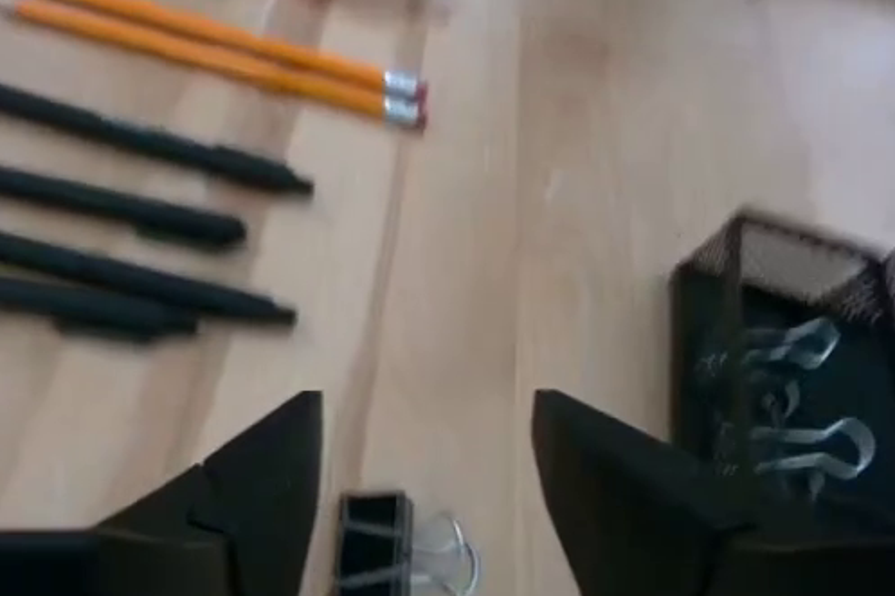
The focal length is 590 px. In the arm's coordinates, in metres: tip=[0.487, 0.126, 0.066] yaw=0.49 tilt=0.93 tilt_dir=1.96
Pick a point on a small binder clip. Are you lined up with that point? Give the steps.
Small binder clip: pixel (380, 571)
Going straight down, the gripper lands at: (382, 492)
Error right in the image ≈ -0.001 m
Error up in the image ≈ -0.019 m
Image right, in the arm's axes = (cos(yaw), sin(yaw)) = (cos(0.49), sin(0.49)) = (0.882, 0.471)
Image up, in the arm's axes = (-sin(yaw), cos(yaw)) = (-0.471, 0.882)
Move = error right · image right + error up · image up = -0.001 · (0.882, 0.471) + (-0.019) · (-0.471, 0.882) = (0.008, -0.017) m
Goal = tip + move = (0.487, 0.126) + (0.008, -0.017) = (0.495, 0.109) m
Distance to move = √(0.008² + (-0.017)²) = 0.019 m
Lined up (within 0.02 m)? 0.019 < 0.02, so yes
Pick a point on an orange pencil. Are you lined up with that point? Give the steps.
Orange pencil: pixel (397, 83)
Going straight down, the gripper lands at: (382, 492)
Error right in the image ≈ 0.008 m
Error up in the image ≈ 0.172 m
Image right, in the arm's axes = (cos(yaw), sin(yaw)) = (cos(0.49), sin(0.49)) = (0.882, 0.471)
Image up, in the arm's axes = (-sin(yaw), cos(yaw)) = (-0.471, 0.882)
Move = error right · image right + error up · image up = 0.008 · (0.882, 0.471) + 0.172 · (-0.471, 0.882) = (-0.074, 0.155) m
Goal = tip + move = (0.487, 0.126) + (-0.074, 0.155) = (0.413, 0.281) m
Distance to move = √((-0.074)² + 0.155²) = 0.172 m
Lined up (within 0.02 m)? 0.172 ≥ 0.02, so no
